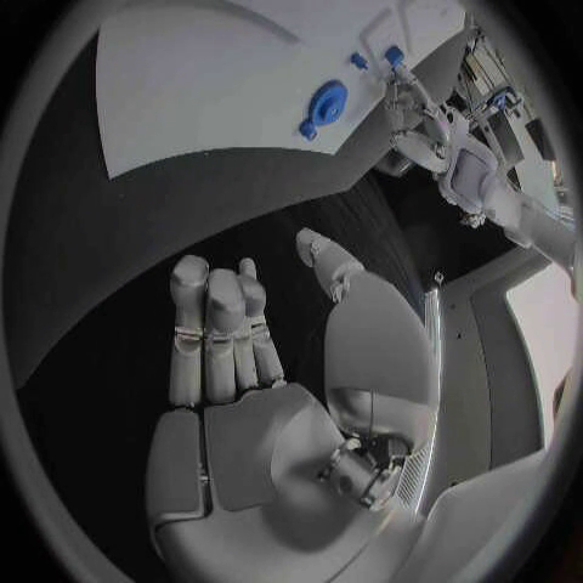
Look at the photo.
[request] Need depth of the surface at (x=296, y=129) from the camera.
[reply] Around 18.6 cm.
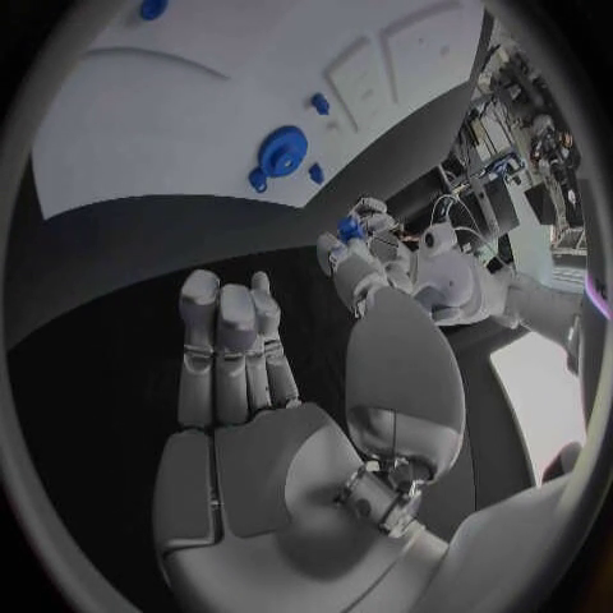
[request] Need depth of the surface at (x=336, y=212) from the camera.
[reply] Around 47.6 cm.
